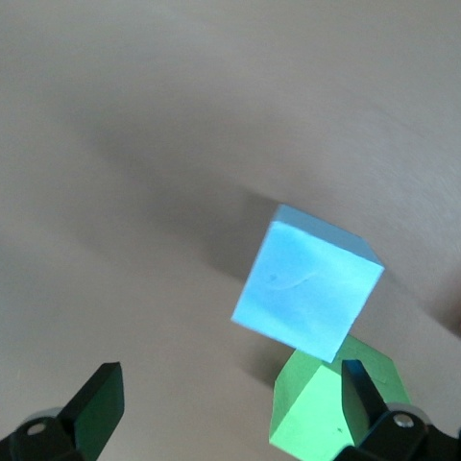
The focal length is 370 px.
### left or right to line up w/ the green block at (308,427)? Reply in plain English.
Hmm, right.

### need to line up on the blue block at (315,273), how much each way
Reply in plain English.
You'd go 4.0 centimeters right and 3.6 centimeters up.

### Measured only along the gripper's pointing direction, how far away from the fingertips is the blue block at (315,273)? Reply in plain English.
Something like 2.7 centimeters.

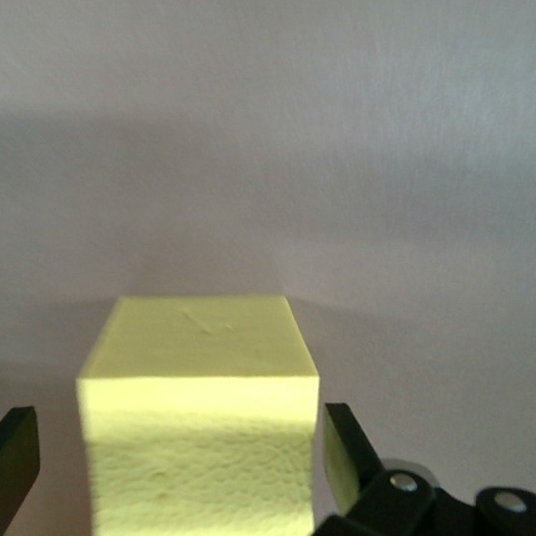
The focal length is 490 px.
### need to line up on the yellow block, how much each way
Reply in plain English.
You'd go 0.7 centimeters right and 2.7 centimeters up.

